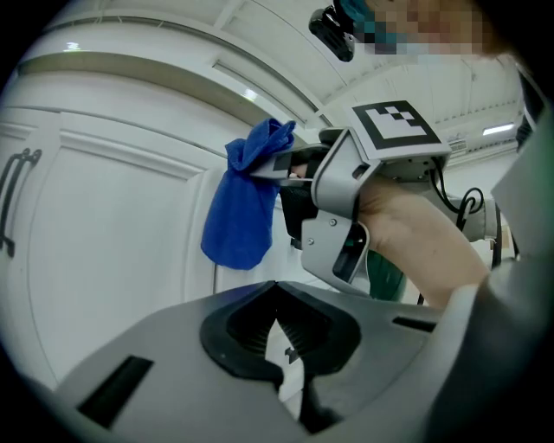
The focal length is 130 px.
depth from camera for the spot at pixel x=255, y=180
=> 0.148 meters
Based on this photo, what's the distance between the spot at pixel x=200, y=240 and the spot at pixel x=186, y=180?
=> 0.074 meters
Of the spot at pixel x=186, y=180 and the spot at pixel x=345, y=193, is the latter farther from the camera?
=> no
